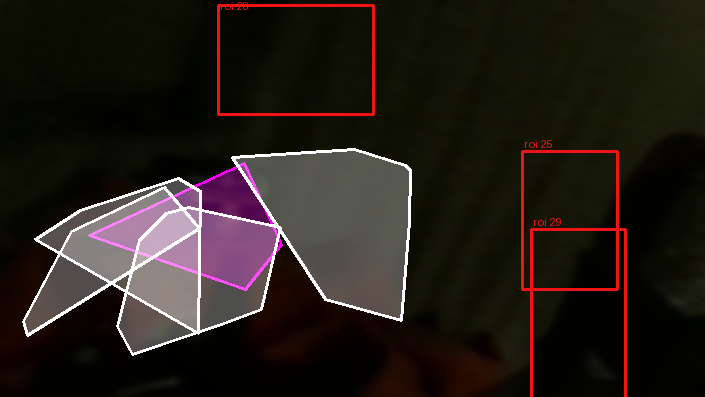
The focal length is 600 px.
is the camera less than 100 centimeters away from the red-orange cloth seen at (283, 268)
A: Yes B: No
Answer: A
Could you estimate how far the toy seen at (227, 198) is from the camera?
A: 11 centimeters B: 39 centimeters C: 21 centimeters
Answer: B
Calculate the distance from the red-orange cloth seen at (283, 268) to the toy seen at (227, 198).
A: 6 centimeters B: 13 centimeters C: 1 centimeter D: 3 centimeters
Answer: A
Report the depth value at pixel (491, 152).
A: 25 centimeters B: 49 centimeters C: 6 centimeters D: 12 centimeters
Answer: B
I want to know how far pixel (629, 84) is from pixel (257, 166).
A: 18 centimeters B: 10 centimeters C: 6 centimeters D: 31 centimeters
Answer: D
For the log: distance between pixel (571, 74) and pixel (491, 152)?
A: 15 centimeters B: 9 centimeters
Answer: B
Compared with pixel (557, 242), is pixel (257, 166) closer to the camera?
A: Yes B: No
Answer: A
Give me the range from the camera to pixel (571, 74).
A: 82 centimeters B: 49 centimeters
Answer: B
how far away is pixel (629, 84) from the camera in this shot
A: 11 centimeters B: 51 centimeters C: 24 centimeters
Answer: B
